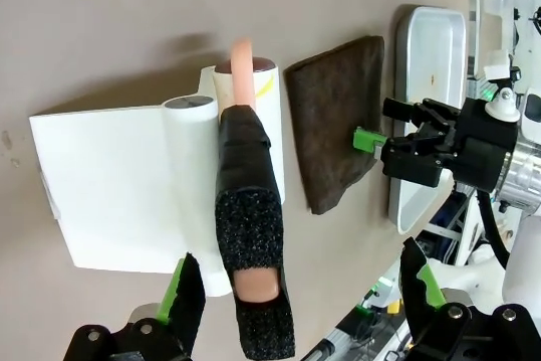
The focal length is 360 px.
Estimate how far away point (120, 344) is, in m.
0.09
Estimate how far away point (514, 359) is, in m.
0.07
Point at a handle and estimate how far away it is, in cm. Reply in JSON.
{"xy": [251, 246], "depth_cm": 10.8}
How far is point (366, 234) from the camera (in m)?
0.53
